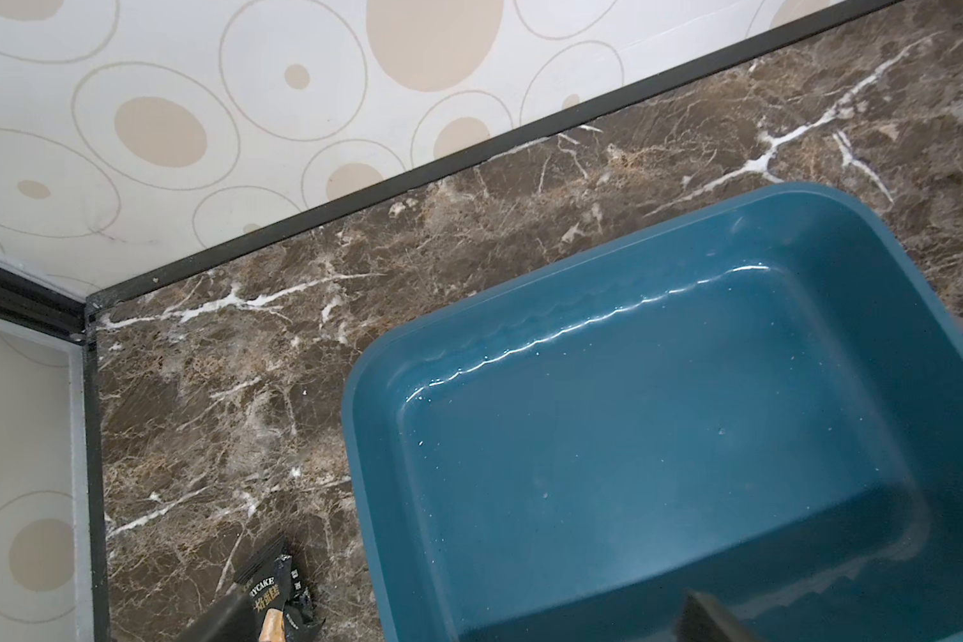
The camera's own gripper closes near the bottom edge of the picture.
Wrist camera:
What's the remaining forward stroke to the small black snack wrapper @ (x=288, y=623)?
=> Approximately 127mm.
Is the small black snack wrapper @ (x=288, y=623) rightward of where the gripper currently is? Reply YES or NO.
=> NO
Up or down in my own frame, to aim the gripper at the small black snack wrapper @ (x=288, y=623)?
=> Down.
